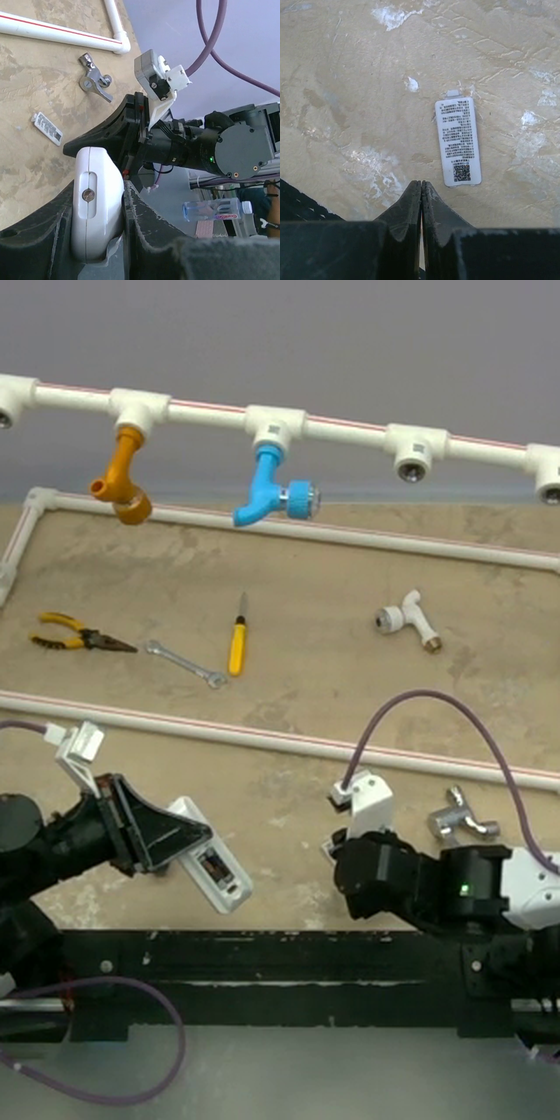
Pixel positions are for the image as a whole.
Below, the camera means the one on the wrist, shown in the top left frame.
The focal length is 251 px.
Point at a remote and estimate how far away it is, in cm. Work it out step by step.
Location: (97, 216)
Edge pixels: (95, 263), (101, 148)
Apparent size = sqrt((101 - 95)**2 + (263 - 148)**2) = 115 px
Actual size ~ 4.9 cm
Depth = focal length * actual size / apparent size = 251 * 4.9 / 115 = 10.7 cm
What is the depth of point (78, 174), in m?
0.111
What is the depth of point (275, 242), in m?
0.033
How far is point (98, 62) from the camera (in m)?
0.520
